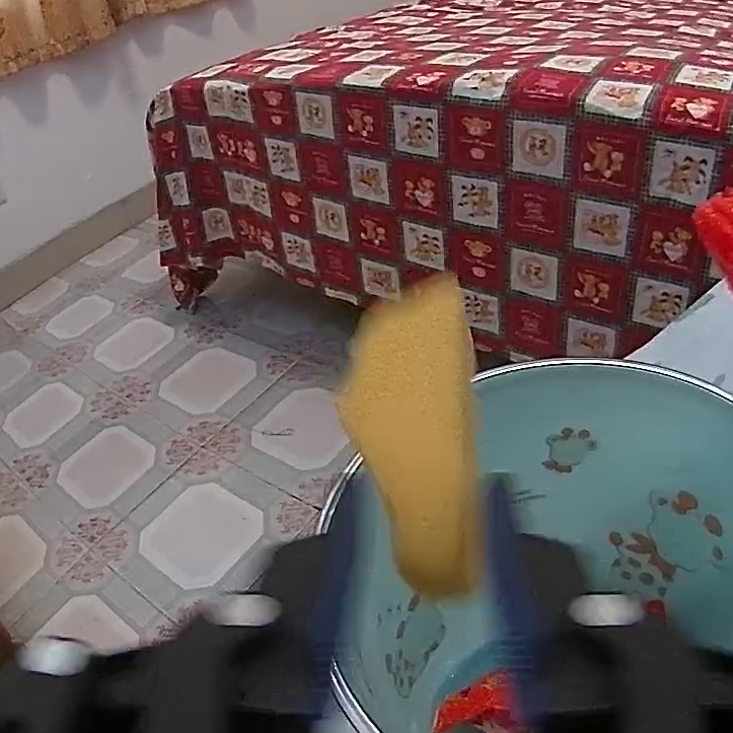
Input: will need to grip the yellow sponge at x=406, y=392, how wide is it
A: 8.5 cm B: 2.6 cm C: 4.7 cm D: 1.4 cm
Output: B
